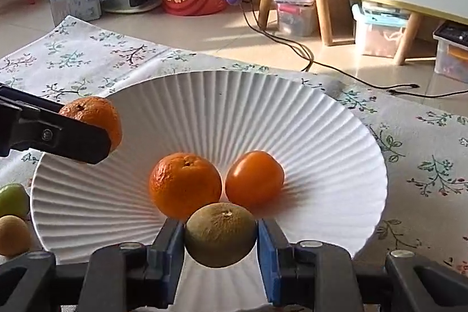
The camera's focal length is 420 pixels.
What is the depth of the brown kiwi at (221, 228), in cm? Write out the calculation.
Physical span: about 2.2 cm
Opposite edges: (221, 202), (221, 268)
Span in the image = 268 - 202 = 66 px
Distance = focal length * physical span / span in the image = 420 * 2.2 / 66 = 14.0 cm
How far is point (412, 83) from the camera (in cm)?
101.2
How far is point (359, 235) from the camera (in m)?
0.192
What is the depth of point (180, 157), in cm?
24.5
